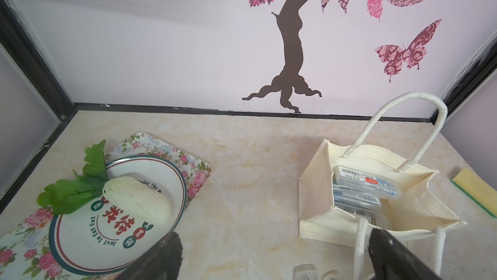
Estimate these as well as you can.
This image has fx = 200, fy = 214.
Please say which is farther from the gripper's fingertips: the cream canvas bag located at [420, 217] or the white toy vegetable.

cream canvas bag

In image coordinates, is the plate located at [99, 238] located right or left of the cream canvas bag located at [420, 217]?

left

